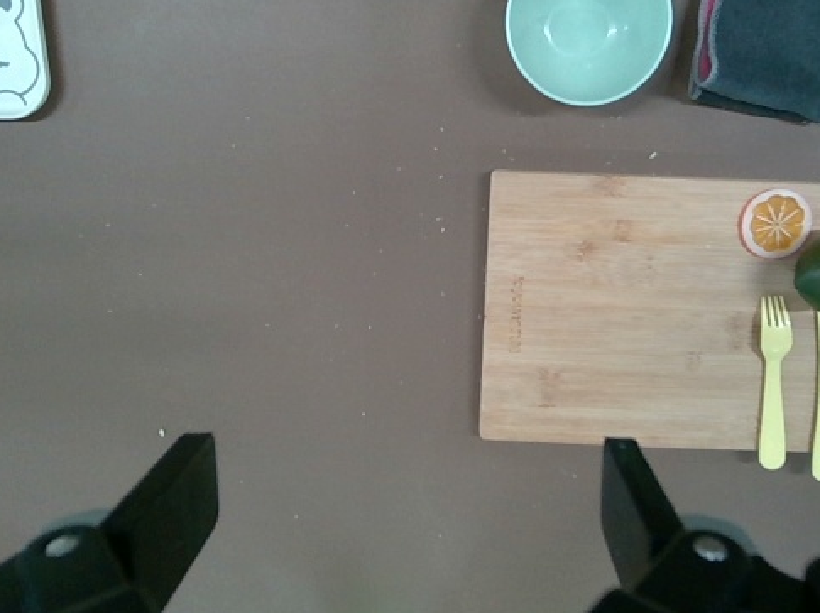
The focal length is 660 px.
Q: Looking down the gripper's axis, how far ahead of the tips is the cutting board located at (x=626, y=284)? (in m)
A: 0.373 m along the approach axis.
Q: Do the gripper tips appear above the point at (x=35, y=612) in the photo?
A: Yes.
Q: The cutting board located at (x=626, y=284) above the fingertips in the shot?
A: Yes.
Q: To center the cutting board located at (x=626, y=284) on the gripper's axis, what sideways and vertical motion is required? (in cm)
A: Shift 15.3 cm to the right and 4.1 cm down.
